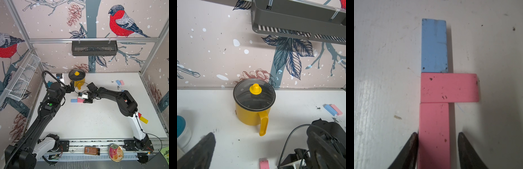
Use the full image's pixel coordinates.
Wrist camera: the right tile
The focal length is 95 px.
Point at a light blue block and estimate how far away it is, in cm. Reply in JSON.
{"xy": [433, 45], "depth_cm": 10.1}
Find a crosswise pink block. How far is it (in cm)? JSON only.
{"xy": [449, 88], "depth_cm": 9.4}
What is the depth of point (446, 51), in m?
0.101
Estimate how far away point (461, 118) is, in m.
0.105
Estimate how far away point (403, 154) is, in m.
0.069
